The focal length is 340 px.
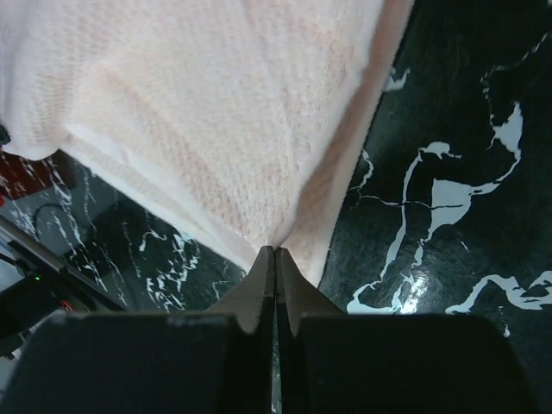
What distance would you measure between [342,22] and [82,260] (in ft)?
1.252

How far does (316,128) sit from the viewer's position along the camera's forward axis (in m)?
0.128

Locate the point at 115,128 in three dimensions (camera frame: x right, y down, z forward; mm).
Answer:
(-94, -47, 192)

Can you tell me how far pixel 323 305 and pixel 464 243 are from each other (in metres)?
0.068

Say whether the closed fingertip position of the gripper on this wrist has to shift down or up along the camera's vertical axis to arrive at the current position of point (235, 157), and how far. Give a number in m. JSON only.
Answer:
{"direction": "up", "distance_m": 0.044}

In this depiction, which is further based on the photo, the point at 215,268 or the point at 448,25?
the point at 215,268

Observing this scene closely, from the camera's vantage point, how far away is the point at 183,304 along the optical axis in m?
0.282

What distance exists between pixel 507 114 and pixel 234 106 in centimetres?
9.8

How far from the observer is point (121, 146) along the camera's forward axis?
0.639 ft

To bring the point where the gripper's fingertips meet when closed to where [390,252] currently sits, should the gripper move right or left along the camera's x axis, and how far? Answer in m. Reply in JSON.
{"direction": "right", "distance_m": 0.048}

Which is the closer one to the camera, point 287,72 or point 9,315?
point 287,72

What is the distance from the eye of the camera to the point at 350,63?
110 millimetres

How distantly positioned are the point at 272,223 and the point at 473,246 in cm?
8.2

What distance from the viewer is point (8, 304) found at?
0.423m

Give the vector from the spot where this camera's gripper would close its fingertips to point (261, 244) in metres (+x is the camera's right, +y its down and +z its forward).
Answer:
(-0.007, -0.003, 0.015)

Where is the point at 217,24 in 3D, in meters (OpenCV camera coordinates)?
(-0.024, -0.071, 0.128)

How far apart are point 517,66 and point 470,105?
0.014 m

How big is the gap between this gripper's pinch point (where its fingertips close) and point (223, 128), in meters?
0.061

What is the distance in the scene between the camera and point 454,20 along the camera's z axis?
0.091 meters

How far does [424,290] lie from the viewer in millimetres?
141

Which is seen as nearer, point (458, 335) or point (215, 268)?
point (458, 335)

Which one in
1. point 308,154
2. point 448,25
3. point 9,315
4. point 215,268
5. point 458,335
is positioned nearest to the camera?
point 458,335

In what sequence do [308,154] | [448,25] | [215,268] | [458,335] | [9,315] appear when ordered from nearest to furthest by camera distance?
[458,335], [448,25], [308,154], [215,268], [9,315]

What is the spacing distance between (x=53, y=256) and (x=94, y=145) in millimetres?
306

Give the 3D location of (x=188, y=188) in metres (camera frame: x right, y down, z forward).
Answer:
(-0.048, -0.012, 0.177)

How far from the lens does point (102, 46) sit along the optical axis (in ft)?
0.555

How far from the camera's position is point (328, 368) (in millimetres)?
31
